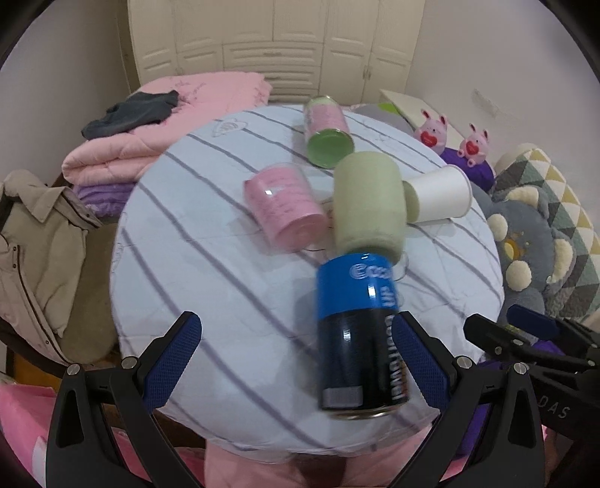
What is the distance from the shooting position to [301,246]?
225 mm

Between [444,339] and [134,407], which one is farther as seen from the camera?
[444,339]

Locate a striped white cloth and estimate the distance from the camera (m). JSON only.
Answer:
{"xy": [210, 270], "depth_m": 0.210}

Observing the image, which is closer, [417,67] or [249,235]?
[249,235]

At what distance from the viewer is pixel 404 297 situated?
20.5 centimetres

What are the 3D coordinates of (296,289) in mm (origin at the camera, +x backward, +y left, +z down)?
(-205, -1, 38)

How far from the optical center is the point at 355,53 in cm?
133.0

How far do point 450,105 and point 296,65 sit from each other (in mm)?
1199

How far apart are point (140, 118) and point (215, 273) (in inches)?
34.90

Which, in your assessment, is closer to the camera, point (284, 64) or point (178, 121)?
point (178, 121)

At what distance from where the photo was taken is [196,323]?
0.103 metres

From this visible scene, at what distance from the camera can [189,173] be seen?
0.951 ft

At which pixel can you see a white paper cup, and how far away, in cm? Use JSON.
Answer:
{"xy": [439, 195], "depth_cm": 22.3}

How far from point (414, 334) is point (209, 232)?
0.214m

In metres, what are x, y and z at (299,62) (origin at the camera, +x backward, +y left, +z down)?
(-1.409, -0.031, -1.457)

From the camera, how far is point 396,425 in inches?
5.48

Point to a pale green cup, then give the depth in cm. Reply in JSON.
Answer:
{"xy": [368, 203], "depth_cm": 18.9}

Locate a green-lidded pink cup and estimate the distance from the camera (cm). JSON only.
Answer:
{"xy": [326, 131], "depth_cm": 26.5}

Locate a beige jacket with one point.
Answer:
[38,244]

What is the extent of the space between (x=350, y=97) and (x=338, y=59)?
383 millimetres

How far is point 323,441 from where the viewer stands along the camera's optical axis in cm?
13.3

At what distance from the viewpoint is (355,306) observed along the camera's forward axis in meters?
0.140
